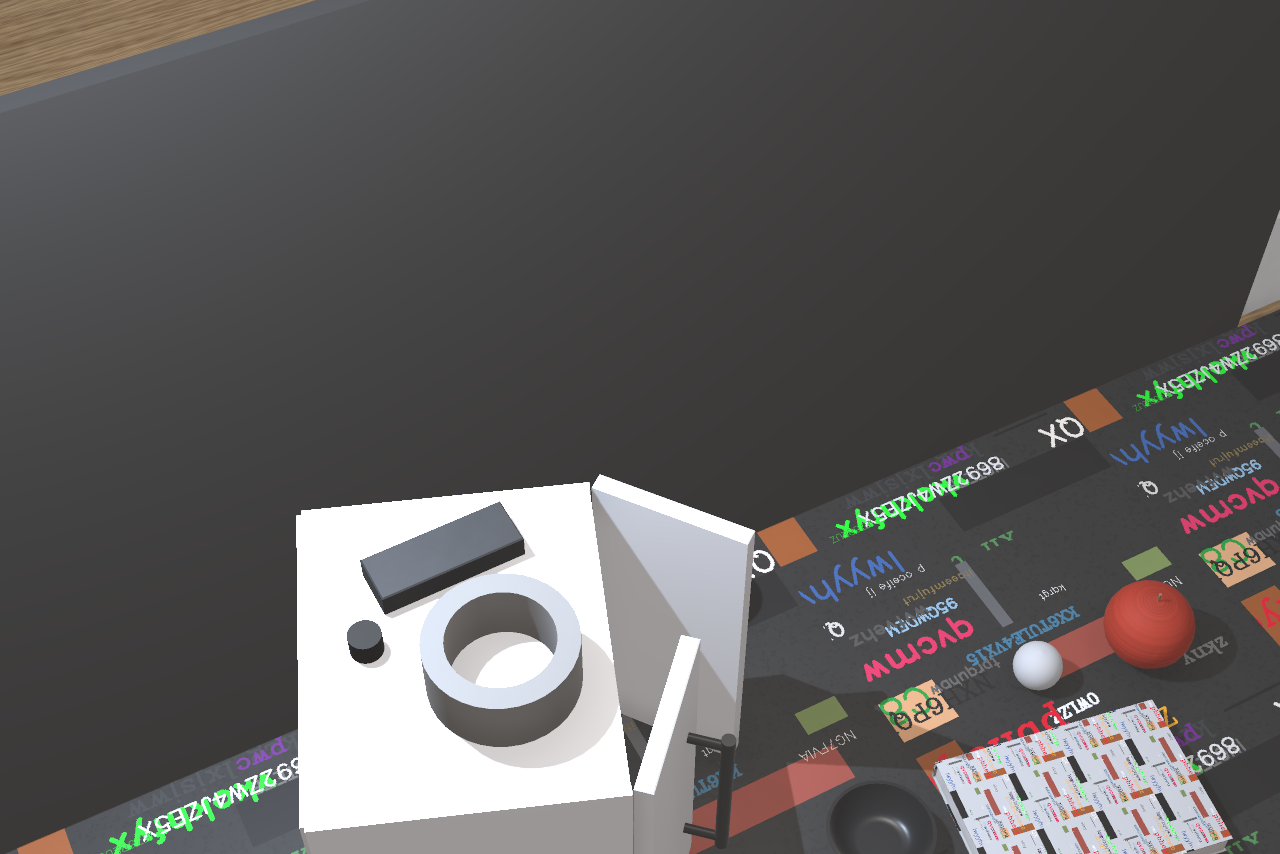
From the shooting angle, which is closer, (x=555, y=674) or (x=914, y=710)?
(x=555, y=674)

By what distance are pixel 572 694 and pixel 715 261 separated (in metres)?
0.810

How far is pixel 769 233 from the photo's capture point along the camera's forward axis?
6.432ft

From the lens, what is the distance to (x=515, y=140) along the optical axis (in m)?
1.689

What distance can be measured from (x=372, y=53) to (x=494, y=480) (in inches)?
24.39

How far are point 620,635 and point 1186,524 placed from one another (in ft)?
1.913

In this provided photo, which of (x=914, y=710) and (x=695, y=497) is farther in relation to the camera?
(x=695, y=497)

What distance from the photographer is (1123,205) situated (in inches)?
88.59

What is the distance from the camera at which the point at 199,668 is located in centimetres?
201.6

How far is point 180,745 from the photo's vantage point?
2100 millimetres

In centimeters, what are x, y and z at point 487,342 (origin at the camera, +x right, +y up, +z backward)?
(-15.4, 8.6, -186.7)

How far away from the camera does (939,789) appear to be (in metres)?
1.552

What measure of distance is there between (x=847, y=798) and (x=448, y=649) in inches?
17.18

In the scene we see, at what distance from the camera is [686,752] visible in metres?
1.342

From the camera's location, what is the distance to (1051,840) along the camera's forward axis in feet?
4.916

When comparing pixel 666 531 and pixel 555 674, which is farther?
pixel 666 531

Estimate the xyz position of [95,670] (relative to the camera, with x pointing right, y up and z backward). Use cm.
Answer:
(-57.1, -25.5, -193.4)
